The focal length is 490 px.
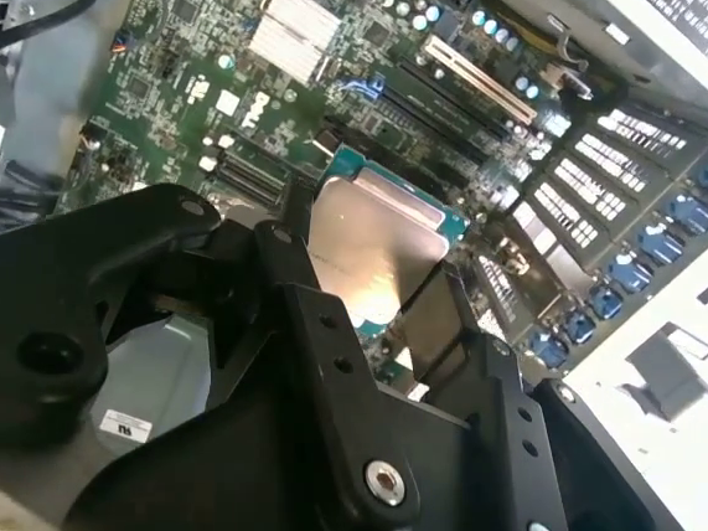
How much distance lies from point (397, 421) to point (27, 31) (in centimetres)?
33.6

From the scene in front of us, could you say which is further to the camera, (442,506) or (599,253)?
(599,253)

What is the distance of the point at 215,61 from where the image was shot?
313 millimetres

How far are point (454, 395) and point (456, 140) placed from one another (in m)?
0.258

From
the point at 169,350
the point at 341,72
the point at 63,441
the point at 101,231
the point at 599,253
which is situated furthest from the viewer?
the point at 169,350

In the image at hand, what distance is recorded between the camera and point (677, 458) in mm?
555

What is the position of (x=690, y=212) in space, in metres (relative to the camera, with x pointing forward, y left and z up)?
(0.238, -0.164, 0.026)

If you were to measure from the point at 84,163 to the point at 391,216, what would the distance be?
29.2 cm

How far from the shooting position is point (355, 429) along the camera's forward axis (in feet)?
0.219

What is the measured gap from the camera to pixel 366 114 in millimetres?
331

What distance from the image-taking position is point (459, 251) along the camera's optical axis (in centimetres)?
38.7

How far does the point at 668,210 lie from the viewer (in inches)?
9.63

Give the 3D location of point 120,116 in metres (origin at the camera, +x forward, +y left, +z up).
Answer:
(0.329, 0.158, 0.101)

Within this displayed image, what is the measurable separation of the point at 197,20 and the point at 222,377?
277mm

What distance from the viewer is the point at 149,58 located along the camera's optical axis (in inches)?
12.27

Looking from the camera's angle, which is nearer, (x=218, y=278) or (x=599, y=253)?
(x=218, y=278)

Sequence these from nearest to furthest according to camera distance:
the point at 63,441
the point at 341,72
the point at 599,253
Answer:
1. the point at 63,441
2. the point at 599,253
3. the point at 341,72

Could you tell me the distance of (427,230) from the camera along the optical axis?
0.466 ft

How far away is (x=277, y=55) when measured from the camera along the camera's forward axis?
30.5 centimetres

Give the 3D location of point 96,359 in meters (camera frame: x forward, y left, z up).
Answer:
(0.063, 0.034, -0.012)

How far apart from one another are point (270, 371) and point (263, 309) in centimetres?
1.3

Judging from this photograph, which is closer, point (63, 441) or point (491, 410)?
point (63, 441)

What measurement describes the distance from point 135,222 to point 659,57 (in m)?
0.205
